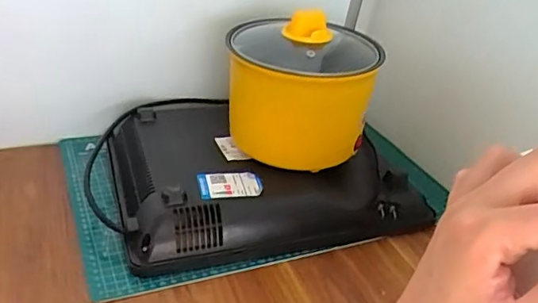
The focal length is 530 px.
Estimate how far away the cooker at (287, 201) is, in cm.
61.9
